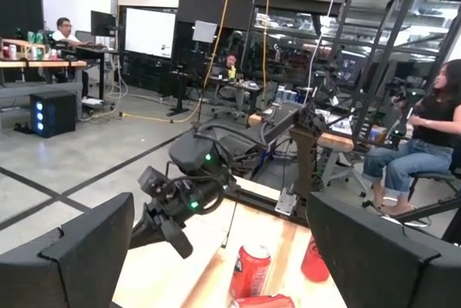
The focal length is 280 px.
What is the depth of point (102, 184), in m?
2.374
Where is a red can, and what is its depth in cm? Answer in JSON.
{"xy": [253, 263], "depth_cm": 52.3}
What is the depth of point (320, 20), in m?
3.210
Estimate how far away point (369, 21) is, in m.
3.134
